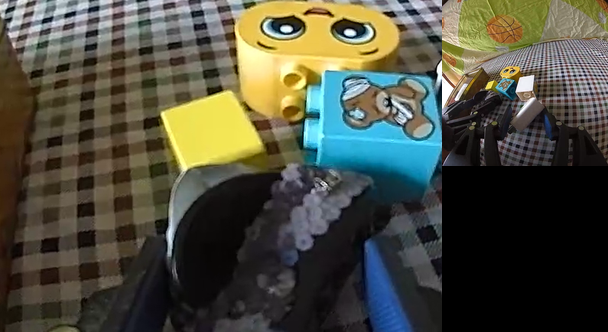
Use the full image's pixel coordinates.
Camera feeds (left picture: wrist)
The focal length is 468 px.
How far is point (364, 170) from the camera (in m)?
0.142
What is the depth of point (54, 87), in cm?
19.7
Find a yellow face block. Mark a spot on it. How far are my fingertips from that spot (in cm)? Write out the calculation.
Where the fingertips would meet: at (266, 251), depth ≈ 13.1 cm
Yellow face block: at (316, 50), depth ≈ 16.3 cm
Ahead = object depth − fingertip depth = 16.3 − 13.1 = 3.2 cm
Right of the fingertips ≈ 1.8 cm
Down from the fingertips ≈ -6.3 cm
Straight-line distance = √(ahead² + right² + down²) = √(3.2² + 1.8² + (-6.3)²) = 7.3 cm
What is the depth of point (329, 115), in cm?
14.1
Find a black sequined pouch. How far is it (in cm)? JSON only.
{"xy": [266, 281], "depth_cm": 10.9}
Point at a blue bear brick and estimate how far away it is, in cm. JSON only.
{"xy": [375, 131], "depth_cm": 13.6}
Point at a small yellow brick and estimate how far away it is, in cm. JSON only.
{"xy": [210, 129], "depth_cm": 14.0}
